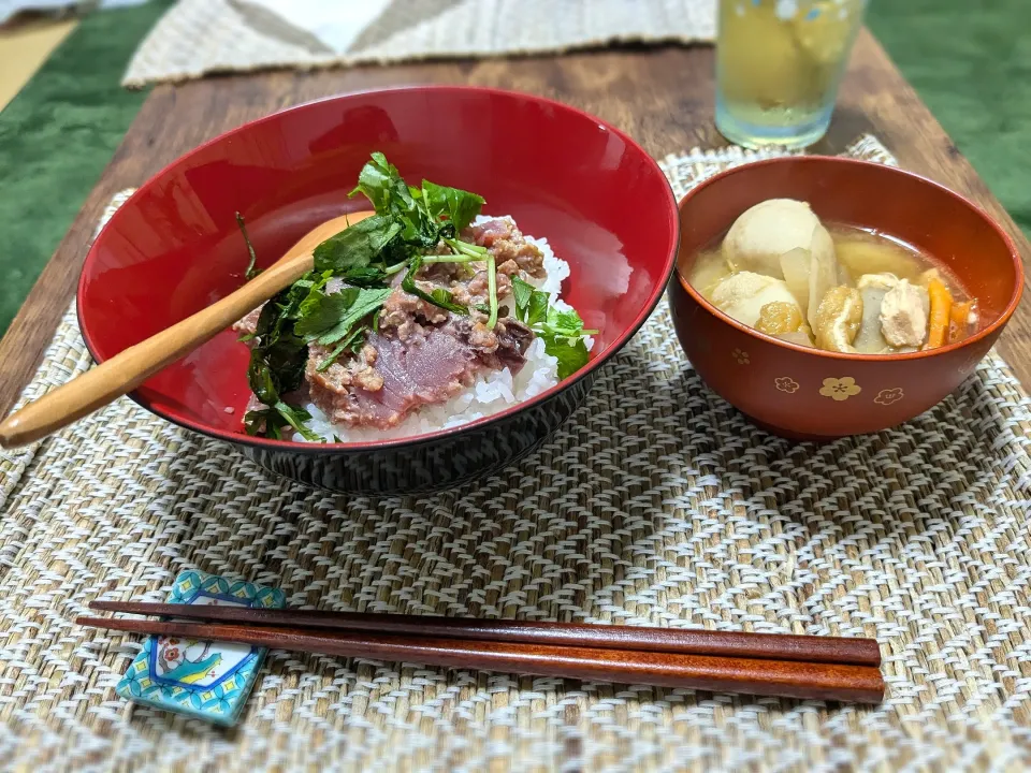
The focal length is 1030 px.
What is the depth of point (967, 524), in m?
0.318
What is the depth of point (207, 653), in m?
0.293
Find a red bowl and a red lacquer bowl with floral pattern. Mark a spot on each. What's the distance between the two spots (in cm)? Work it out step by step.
Red bowl: pixel (315, 189), depth ~ 39.1 cm
Red lacquer bowl with floral pattern: pixel (823, 375), depth ~ 30.6 cm
Difference across the image ~ 18.2 cm
Depth difference = 39.1 - 30.6 = 8.5 cm
Distance = sqrt(difference across the image**2 + depth difference**2) = sqrt(18.2**2 + 8.5**2) = 20.1 cm
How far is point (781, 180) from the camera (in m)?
0.368
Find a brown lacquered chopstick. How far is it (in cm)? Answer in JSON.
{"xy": [547, 662], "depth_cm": 28.5}
